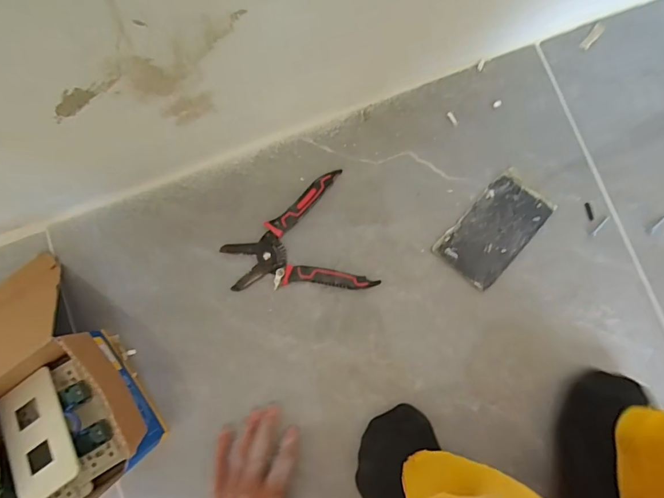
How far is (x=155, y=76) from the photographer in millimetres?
318

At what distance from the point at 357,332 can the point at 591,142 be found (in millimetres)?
327

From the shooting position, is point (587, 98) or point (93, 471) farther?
point (587, 98)

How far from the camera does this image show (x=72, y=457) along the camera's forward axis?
1.336 feet

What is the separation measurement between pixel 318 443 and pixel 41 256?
1.231ft

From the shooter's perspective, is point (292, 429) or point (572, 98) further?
point (572, 98)

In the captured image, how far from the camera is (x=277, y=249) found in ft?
1.609

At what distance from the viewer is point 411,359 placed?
48.2 centimetres

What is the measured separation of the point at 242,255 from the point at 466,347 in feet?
0.853

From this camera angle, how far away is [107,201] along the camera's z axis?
50.0cm

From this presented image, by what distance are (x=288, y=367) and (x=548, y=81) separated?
1.403ft

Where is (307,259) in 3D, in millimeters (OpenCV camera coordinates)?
(-28, 11, 491)

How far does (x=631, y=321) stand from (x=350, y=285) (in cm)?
29.1

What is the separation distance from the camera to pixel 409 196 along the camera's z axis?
1.650 feet

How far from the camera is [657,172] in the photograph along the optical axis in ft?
1.640

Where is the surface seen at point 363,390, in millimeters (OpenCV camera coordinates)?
(32, 150, 476)

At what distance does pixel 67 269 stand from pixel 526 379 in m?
0.520

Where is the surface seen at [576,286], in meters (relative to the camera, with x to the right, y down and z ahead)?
(0.255, 0.039, 0.489)

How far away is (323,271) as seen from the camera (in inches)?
18.99

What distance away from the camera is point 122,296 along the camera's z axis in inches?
19.28
